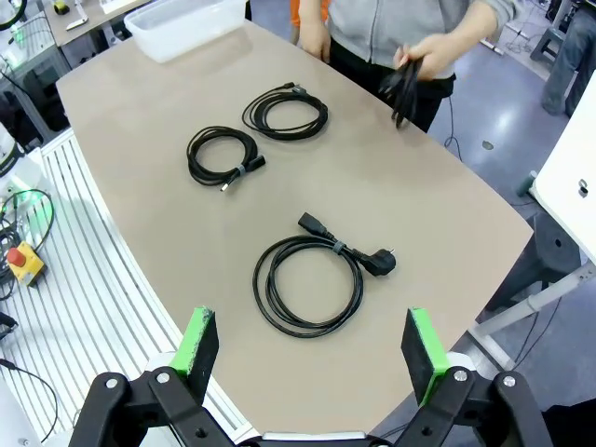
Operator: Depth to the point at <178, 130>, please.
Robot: 65.3 cm
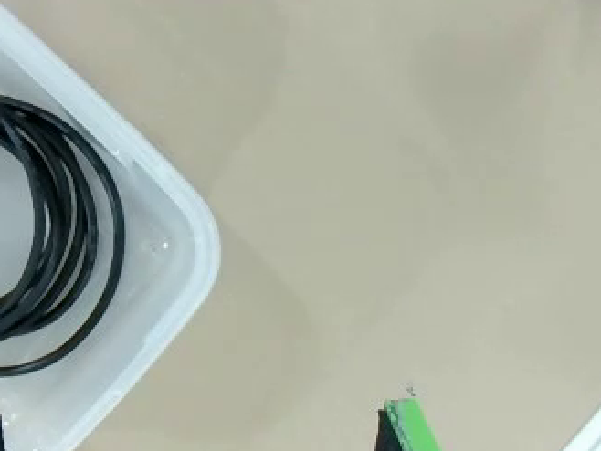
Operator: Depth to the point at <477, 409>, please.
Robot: 41.9 cm
